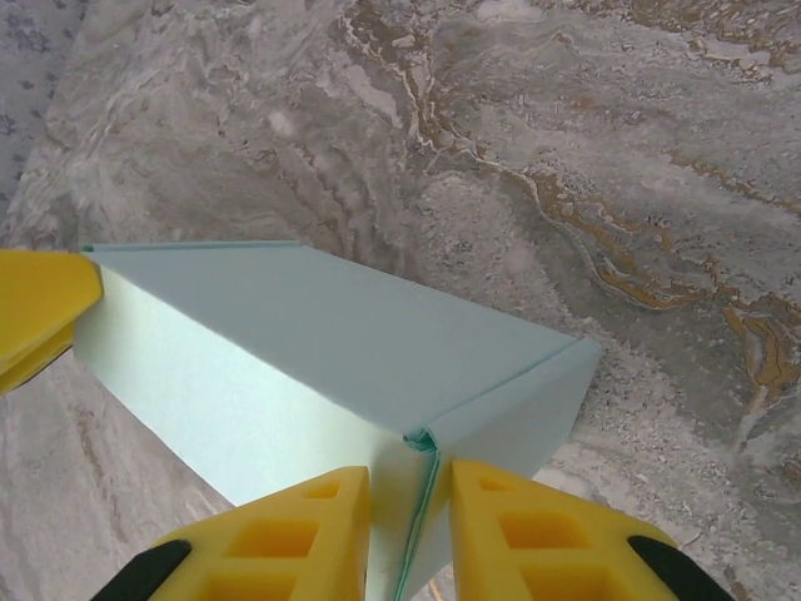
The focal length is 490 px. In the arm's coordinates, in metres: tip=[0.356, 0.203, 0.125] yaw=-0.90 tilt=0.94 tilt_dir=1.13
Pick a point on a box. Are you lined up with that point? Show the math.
Box: pixel (314, 339)
Where the gripper would land if lowered vertically: (407, 486)
Gap right in the image ≈ -0.031 m
Gap up in the image ≈ 0.036 m
Image right, in the arm's axes = (cos(yaw), sin(yaw)) = (cos(-0.90), sin(-0.90)) = (0.622, -0.783)
Image up, in the arm's axes = (-sin(yaw), cos(yaw)) = (0.783, 0.622)
Move = gap right × image right + gap up × image up = -0.031 × (0.622, -0.783) + 0.036 × (0.783, 0.622) = (0.009, 0.047) m
New position = tip + move = (0.356, 0.203) + (0.009, 0.047) = (0.365, 0.250) m
Distance to move = √(0.009² + 0.047²) = 0.048 m
Lined up (within 0.02 m)? 0.048 ≥ 0.02, so no
